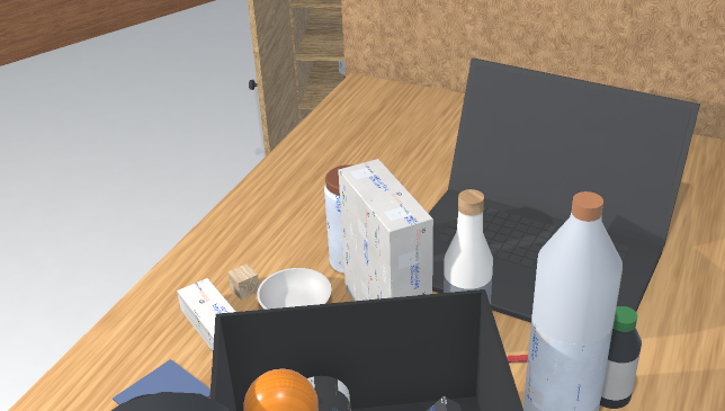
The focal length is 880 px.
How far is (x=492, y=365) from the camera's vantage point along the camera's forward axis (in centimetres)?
95.1

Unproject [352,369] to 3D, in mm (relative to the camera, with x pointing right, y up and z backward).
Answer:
(-11, -192, -1030)

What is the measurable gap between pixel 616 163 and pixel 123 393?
0.76 meters

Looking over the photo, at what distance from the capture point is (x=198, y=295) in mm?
1199

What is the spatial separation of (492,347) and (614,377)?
0.18 m

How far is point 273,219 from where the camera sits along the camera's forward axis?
1.40 metres

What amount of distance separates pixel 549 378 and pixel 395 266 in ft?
0.73

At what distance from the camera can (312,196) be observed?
4.762ft

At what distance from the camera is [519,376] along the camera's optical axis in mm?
1103

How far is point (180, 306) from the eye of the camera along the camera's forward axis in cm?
122.5

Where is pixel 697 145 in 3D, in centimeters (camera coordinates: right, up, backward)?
(59.2, 10.5, -153.8)

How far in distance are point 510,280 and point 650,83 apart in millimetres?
546

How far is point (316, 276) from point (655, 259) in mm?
491

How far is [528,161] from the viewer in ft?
4.47

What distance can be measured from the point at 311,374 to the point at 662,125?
2.057 ft

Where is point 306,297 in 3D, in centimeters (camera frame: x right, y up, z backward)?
(-7.8, -13.0, -123.7)

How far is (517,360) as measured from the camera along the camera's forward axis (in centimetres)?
111.9

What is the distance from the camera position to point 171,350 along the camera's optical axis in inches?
45.95
